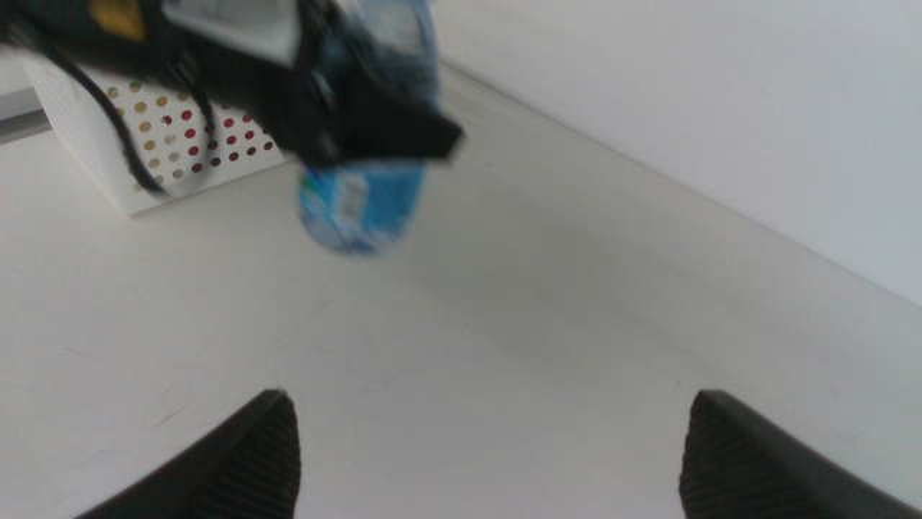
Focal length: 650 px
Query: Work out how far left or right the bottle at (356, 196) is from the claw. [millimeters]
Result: left by 55 mm
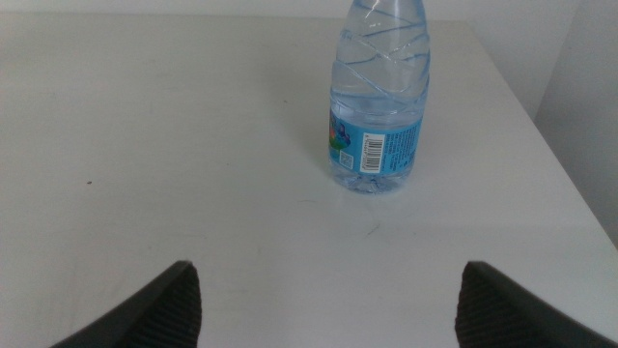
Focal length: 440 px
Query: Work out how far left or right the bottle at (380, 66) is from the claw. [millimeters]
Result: right by 34 mm
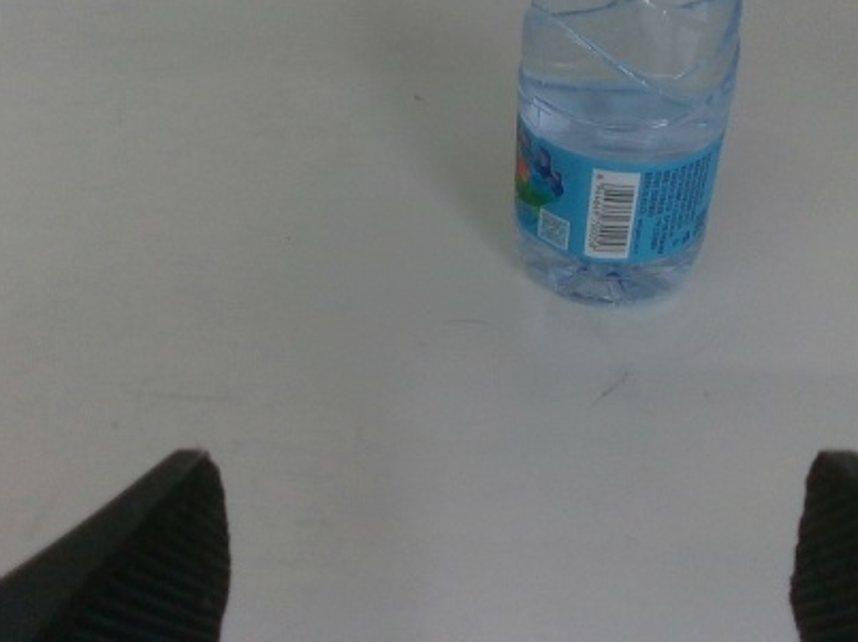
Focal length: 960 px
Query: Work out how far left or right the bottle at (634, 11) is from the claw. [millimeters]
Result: right by 36 mm
